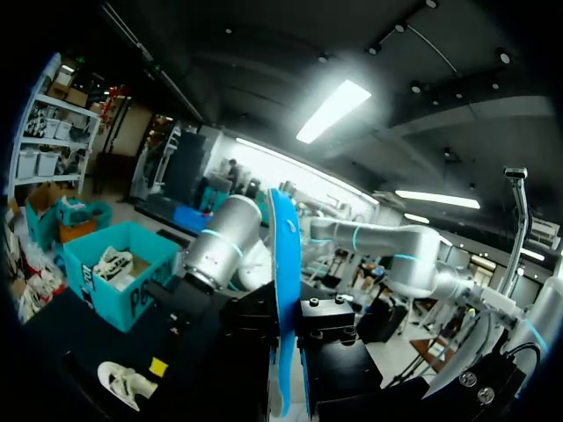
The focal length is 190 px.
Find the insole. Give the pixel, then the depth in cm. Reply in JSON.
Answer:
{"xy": [284, 291], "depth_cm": 8.5}

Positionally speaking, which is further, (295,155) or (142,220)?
(295,155)

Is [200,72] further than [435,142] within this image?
Yes

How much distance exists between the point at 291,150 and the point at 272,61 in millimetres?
2587

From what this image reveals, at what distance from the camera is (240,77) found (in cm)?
263.8

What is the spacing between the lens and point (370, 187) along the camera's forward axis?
4.702 metres

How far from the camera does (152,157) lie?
306.5 centimetres

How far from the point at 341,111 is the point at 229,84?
2588 millimetres

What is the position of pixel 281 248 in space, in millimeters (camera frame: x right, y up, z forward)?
(-2, -15, 87)

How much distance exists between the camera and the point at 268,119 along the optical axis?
12.879ft

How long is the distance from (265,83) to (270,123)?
1516mm

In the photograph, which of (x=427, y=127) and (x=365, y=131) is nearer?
(x=427, y=127)

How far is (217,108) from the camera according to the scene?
12.881 feet

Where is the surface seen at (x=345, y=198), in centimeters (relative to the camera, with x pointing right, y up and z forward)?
(159.7, 47.7, 486.6)

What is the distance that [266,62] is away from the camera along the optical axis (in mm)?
2005

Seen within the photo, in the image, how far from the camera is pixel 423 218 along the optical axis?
4.768 meters

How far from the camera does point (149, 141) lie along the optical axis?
2978 millimetres

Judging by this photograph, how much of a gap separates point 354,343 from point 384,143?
3.546 metres
